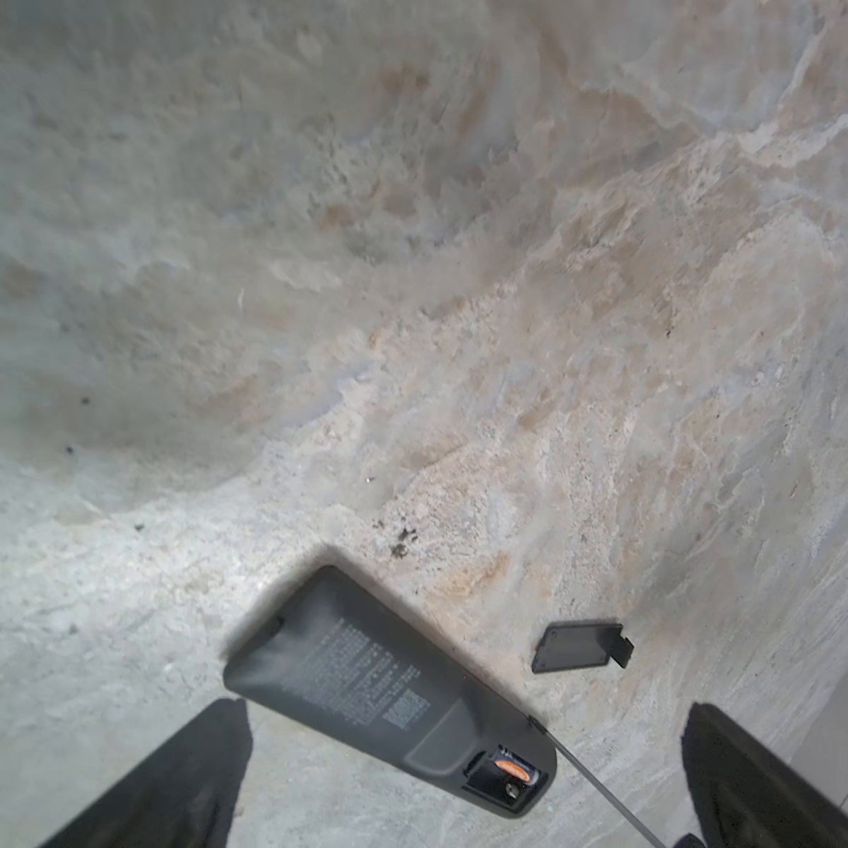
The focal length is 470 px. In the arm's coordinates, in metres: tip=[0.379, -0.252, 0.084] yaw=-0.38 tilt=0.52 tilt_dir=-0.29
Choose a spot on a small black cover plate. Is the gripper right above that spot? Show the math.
Small black cover plate: at (577, 645)
Where the gripper would land: (348, 532)
Offset right in the picture ≈ 0.106 m
Offset up in the picture ≈ -0.095 m
Picture right, in the arm's axes = (cos(yaw), sin(yaw)) = (cos(-0.38), sin(-0.38)) = (0.929, -0.371)
Picture up, in the arm's axes = (-sin(yaw), cos(yaw)) = (0.371, 0.929)
Move = offset right × picture right + offset up × picture up = 0.106 × (0.929, -0.371) + (-0.095) × (0.371, 0.929) = (0.063, -0.128) m
Target = tip + move = (0.379, -0.252) + (0.063, -0.128) = (0.442, -0.380) m
Distance to move = √(0.063² + (-0.128)²) = 0.143 m
Lined up (within 0.02 m)? 0.143 ≥ 0.02, so no
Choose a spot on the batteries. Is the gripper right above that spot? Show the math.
Batteries: at (510, 769)
Where the gripper would land: (348, 532)
Offset right in the picture ≈ 0.057 m
Offset up in the picture ≈ -0.129 m
Picture right, in the arm's axes = (cos(yaw), sin(yaw)) = (cos(-0.38), sin(-0.38)) = (0.929, -0.371)
Picture up, in the arm's axes = (-sin(yaw), cos(yaw)) = (0.371, 0.929)
Move = offset right × picture right + offset up × picture up = 0.057 × (0.929, -0.371) + (-0.129) × (0.371, 0.929) = (0.005, -0.141) m
Target = tip + move = (0.379, -0.252) + (0.005, -0.141) = (0.384, -0.393) m
Distance to move = √(0.005² + (-0.141)²) = 0.141 m
Lined up (within 0.02 m)? 0.141 ≥ 0.02, so no
